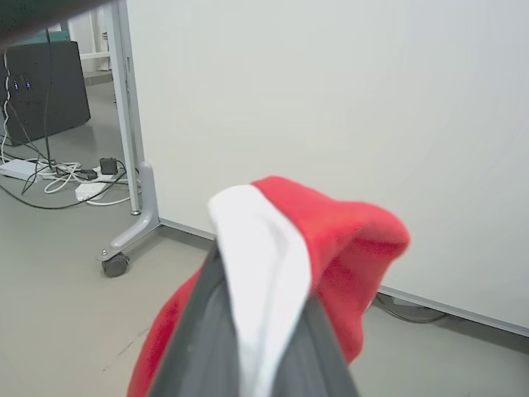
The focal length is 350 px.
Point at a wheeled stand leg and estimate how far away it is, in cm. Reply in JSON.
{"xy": [115, 261], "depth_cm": 86.8}
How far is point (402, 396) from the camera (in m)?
0.611
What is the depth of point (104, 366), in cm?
65.6
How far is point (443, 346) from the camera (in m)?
0.704
